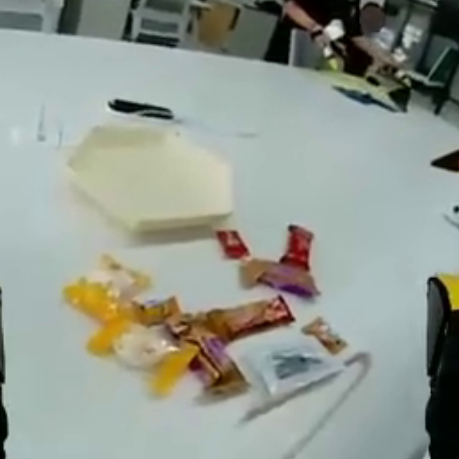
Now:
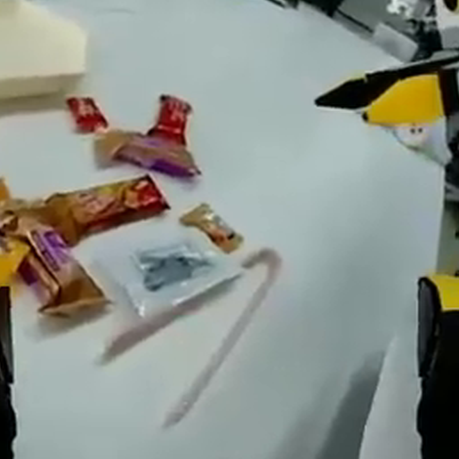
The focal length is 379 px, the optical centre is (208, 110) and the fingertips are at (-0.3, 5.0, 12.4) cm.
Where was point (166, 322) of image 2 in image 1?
[288, 399]
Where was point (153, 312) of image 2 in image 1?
[280, 392]
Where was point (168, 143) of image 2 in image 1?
[295, 269]
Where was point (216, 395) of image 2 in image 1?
[315, 449]
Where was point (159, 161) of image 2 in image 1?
[289, 284]
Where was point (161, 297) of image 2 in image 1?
[286, 383]
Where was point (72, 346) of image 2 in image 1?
[220, 412]
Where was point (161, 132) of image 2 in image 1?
[290, 260]
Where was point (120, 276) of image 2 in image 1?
[259, 368]
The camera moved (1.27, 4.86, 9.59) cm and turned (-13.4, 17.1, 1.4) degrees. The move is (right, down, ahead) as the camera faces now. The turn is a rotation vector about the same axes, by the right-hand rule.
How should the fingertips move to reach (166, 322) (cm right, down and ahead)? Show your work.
In image 1: (288, 399)
Lens distortion: too large to triangulate
Depth by eye ≈ 18.5 cm
Right of the camera ≈ -2.3 cm
Down from the camera ≈ 11.7 cm
Offset = (right, down, depth) - fingertips = (-2.3, 11.7, 18.5) - (-0.3, 5.0, 12.4) = (-2.0, 6.7, 6.1) cm
Between the fingers? no
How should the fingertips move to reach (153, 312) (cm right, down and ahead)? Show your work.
In image 1: (280, 392)
Lens distortion: too large to triangulate
Depth by eye ≈ 17.8 cm
Right of the camera ≈ -2.9 cm
Down from the camera ≈ 10.6 cm
Offset = (right, down, depth) - fingertips = (-2.9, 10.6, 17.8) - (-0.3, 5.0, 12.4) = (-2.6, 5.6, 5.4) cm
Between the fingers? no
